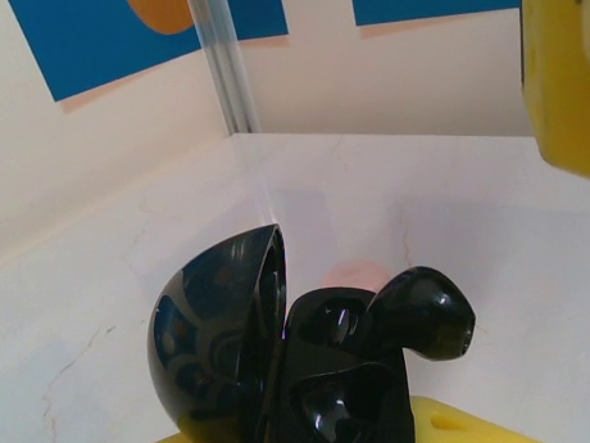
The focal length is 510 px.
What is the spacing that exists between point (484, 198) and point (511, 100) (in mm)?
211

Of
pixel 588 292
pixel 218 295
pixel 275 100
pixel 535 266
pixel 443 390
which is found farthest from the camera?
pixel 275 100

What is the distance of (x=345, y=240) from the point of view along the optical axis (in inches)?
17.06

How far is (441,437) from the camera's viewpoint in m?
0.069

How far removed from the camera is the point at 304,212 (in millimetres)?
501

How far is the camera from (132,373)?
34.4cm

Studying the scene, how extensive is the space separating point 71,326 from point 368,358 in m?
0.390

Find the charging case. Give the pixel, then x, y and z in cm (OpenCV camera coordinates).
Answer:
[336,424], at (0.6, 2.9, 7.1)

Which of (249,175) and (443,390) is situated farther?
(249,175)

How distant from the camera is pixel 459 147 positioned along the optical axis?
0.558 metres

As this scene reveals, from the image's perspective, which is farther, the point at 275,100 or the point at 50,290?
the point at 275,100

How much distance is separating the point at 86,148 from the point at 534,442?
0.671 m

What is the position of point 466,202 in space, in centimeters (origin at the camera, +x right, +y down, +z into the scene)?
(15.4, -1.7, 44.4)

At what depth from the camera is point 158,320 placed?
73 millimetres

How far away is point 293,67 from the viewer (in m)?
0.753

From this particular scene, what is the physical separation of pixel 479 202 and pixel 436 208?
0.123 ft

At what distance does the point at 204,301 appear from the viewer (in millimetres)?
73

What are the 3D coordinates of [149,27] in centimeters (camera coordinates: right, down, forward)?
(-19.9, -26.5, 71.4)

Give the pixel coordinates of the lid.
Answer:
(216, 344)
